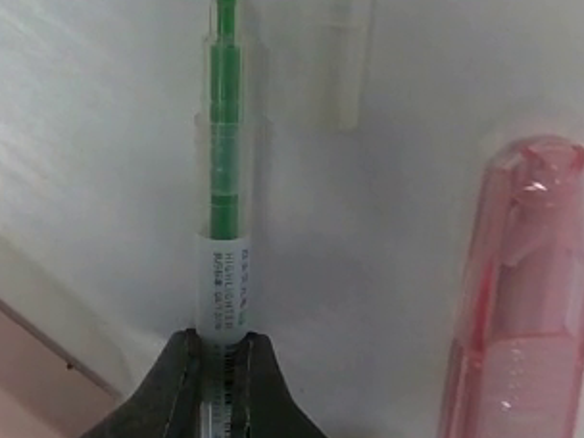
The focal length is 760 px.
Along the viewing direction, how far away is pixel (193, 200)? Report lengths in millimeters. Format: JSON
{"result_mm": 140}
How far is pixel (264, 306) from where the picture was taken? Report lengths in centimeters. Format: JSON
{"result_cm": 15.0}
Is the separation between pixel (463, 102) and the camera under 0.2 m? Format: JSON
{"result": true}
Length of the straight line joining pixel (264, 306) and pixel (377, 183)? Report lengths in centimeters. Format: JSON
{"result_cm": 3.3}
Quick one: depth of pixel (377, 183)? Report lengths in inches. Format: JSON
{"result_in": 5.6}
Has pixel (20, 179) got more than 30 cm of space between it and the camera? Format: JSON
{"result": false}
